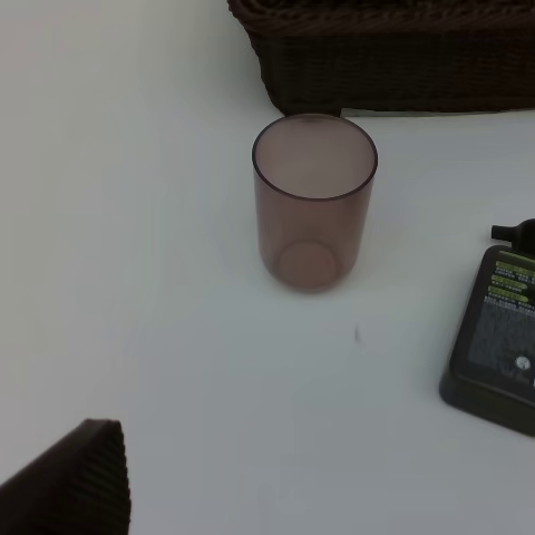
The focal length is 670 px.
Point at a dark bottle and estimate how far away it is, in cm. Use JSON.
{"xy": [519, 329], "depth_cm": 38.9}
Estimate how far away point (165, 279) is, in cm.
43.7
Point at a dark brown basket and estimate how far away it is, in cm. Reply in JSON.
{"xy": [416, 67], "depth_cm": 48.6}
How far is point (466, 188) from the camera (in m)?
0.496
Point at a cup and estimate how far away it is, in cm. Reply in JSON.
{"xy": [313, 201], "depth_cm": 35.3}
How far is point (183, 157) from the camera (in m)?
0.497
